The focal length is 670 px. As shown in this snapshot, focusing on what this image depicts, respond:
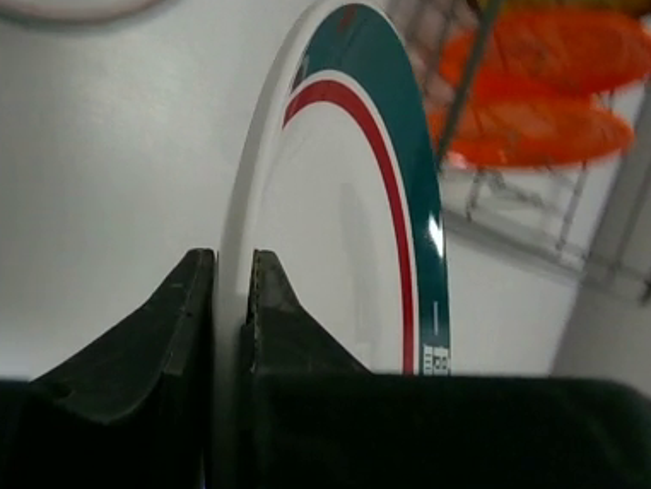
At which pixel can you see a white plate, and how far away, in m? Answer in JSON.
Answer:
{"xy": [342, 217], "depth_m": 0.242}

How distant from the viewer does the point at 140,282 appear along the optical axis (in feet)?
1.281

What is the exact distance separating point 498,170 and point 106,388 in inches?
19.46

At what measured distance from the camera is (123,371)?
8.0cm

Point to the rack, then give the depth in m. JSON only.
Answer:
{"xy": [551, 248], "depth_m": 0.754}

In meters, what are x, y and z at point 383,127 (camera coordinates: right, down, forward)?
(0.021, -0.043, 0.242)

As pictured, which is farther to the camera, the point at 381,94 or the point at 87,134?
the point at 87,134

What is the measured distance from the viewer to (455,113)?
1.220ft

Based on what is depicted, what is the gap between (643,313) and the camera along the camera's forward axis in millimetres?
863

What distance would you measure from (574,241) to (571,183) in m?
0.083

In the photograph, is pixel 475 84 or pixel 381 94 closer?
pixel 381 94

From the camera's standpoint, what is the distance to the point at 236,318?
0.356 ft

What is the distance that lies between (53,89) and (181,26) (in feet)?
0.268

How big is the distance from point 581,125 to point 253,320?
428 mm

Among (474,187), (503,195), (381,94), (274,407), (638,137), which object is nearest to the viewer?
(274,407)

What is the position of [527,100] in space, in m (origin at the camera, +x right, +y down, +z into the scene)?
(0.139, -0.101, 0.474)

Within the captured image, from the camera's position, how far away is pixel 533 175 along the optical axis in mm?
677

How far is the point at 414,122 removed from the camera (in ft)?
0.839

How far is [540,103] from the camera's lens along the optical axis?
18.53 inches
